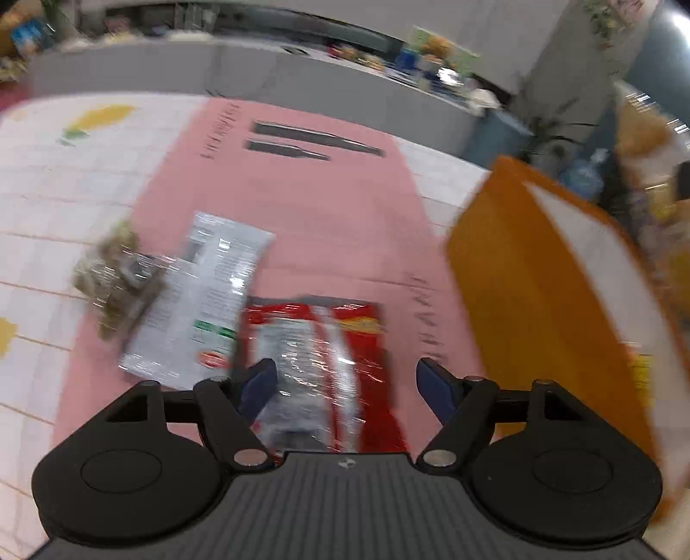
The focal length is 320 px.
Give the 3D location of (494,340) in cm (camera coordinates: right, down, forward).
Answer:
(11.0, 3.8, 22.0)

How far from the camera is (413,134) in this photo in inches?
55.35

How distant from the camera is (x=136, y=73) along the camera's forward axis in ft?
3.163

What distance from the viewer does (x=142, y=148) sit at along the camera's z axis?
10.67 inches

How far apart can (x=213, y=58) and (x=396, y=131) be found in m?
0.905

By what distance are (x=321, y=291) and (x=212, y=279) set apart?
7.7 centimetres

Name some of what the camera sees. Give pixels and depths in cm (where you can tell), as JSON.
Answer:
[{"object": "brownish clear-wrapped snack", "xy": [114, 275]}, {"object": "silver-white sachet", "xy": [202, 297], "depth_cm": 18.6}, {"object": "pink mat", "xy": [301, 206], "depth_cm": 28.1}, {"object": "red snack packet", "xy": [319, 366], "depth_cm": 18.7}]

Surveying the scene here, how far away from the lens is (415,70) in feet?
4.258

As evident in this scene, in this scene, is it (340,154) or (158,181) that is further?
(340,154)

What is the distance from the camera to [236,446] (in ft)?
0.207

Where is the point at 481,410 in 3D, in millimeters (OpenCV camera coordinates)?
(37, 33, 78)

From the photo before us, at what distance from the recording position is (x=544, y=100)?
1437mm

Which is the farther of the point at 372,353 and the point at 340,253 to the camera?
the point at 340,253

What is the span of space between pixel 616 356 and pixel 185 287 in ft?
0.825

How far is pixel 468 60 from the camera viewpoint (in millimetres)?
1279

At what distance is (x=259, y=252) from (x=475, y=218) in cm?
17.9

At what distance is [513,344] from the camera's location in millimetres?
199

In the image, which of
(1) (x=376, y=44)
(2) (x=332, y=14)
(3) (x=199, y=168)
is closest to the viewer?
(3) (x=199, y=168)
